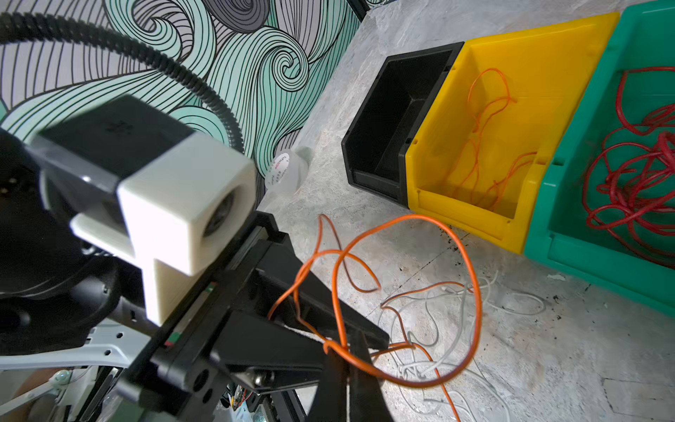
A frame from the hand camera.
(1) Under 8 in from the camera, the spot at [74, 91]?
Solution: No.
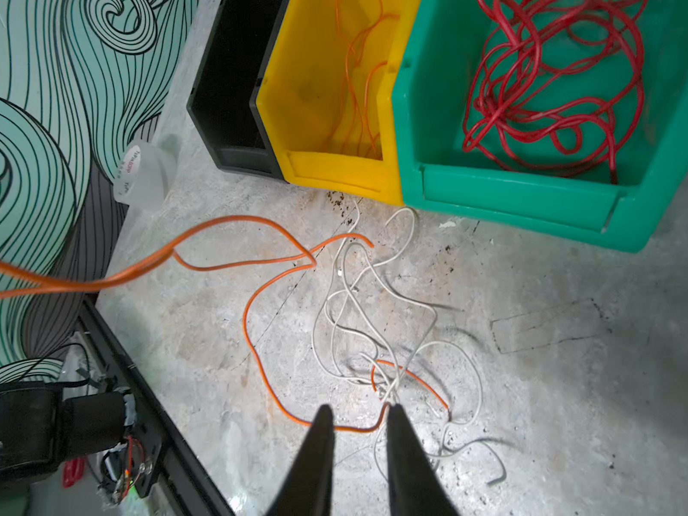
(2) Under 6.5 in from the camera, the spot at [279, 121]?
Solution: No.
